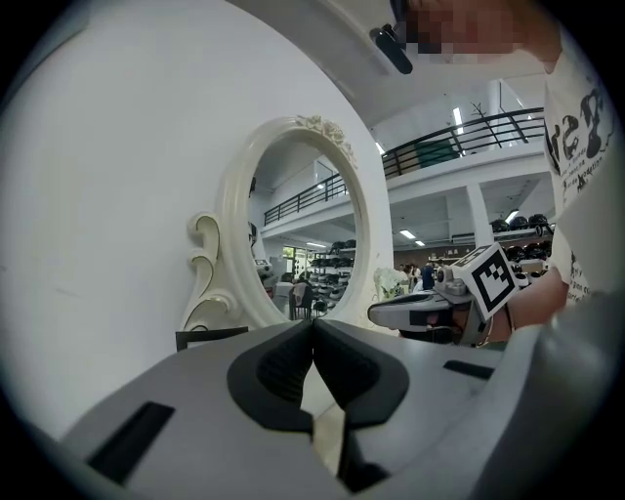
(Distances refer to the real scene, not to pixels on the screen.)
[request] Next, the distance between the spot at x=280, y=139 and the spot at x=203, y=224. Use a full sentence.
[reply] The real-world distance between the spot at x=280, y=139 and the spot at x=203, y=224 is approximately 11.1 inches.
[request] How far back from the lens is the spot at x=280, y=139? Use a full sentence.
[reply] Looking through the camera, the spot at x=280, y=139 is about 12.5 inches away.
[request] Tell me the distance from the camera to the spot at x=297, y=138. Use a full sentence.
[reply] The distance between the lens and the spot at x=297, y=138 is 14.9 inches.
